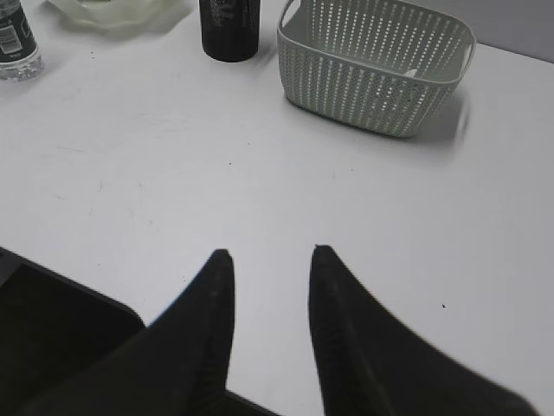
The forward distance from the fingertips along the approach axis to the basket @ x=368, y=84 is 33.5 centimetres.
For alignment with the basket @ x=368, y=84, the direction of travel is right.
